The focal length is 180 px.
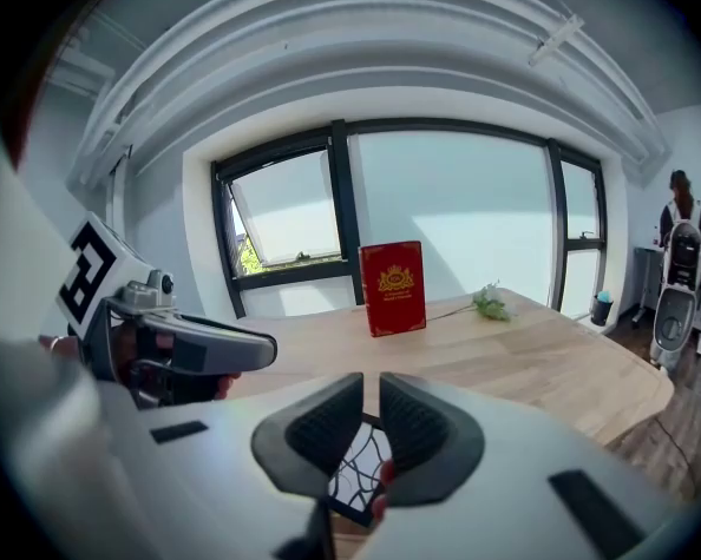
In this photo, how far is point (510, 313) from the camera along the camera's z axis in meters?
0.415

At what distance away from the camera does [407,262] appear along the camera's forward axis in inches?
18.78

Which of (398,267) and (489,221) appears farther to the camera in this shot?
(489,221)

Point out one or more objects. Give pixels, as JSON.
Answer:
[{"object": "person", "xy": [682, 197]}]

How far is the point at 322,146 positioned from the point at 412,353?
1.171 metres

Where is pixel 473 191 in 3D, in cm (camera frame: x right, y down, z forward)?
(81.9, -60.8, 96.9)

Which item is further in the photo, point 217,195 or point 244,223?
point 244,223

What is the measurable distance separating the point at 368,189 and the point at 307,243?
0.608 m

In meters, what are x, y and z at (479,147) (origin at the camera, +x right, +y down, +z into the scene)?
(0.874, -0.935, 0.885)

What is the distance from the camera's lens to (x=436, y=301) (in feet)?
2.288

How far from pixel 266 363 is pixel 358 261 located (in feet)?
3.066

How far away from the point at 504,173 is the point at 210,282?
213.5 centimetres

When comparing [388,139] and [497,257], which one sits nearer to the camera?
[388,139]

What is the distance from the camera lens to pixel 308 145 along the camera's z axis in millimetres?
929

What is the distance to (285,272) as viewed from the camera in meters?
1.126

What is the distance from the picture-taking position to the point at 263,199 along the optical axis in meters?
1.213

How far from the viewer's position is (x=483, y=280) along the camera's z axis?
3.578 ft

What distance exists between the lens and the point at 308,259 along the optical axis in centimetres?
137.8
